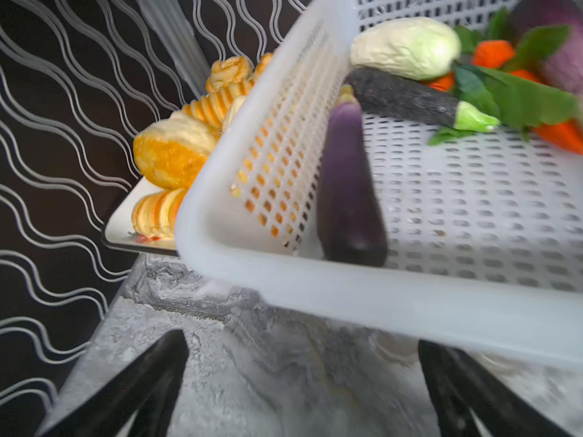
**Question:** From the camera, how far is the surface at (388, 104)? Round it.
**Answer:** 24cm

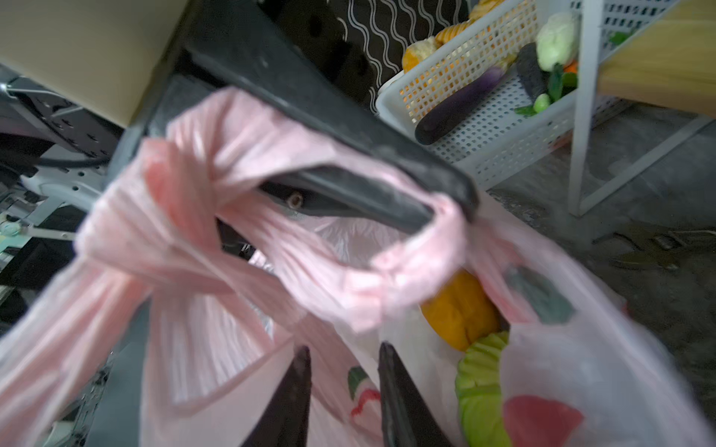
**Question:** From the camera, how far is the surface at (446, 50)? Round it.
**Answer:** 43cm

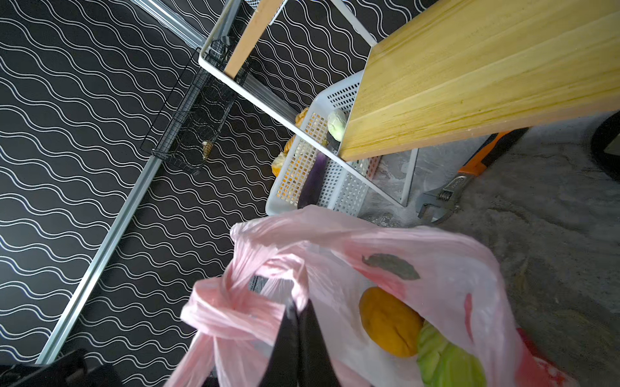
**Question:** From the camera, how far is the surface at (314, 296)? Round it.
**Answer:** 18cm

